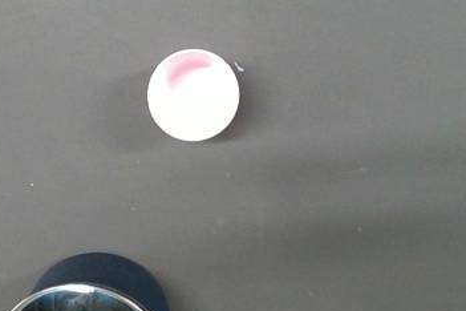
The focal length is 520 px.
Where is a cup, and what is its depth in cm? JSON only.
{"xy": [195, 96], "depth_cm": 45.7}
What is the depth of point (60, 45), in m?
0.49
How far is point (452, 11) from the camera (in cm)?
47.1
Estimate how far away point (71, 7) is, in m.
0.48
